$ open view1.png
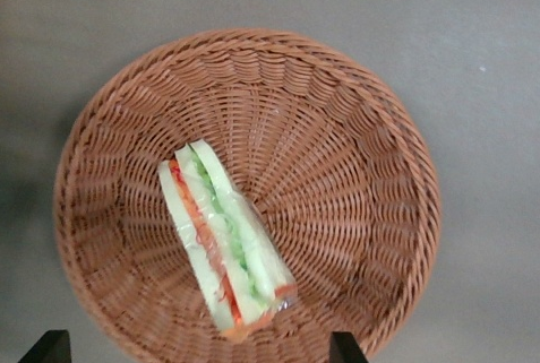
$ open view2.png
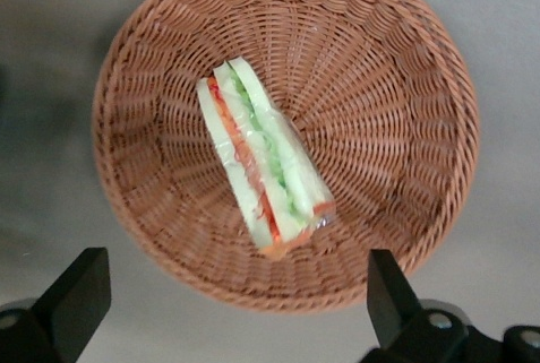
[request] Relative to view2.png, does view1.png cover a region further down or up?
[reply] up
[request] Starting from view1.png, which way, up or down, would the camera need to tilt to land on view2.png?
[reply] down
